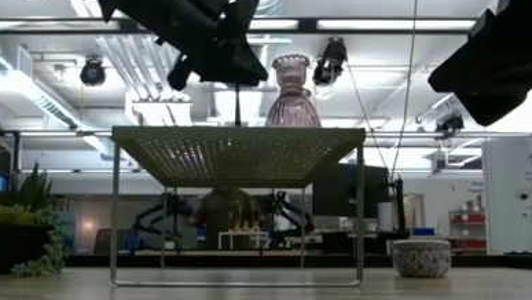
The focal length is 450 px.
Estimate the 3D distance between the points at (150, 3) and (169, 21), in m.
0.028
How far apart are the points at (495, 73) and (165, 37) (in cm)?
38.7
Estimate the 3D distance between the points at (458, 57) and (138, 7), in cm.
37.0
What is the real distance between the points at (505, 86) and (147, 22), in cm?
39.0
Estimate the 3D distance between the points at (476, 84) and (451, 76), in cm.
2.0
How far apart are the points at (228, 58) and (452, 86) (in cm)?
32.7
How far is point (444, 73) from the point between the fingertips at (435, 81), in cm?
0.7
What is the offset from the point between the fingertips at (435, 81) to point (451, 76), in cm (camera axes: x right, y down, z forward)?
0.7, -0.2, -0.6
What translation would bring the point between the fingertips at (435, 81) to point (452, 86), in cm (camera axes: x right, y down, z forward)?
1.0, 0.3, -0.2
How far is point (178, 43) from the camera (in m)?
0.550
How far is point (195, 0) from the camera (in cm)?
54.7
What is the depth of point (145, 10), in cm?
51.7
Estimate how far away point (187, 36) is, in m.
0.540
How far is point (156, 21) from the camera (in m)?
0.526
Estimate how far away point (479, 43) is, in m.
0.264
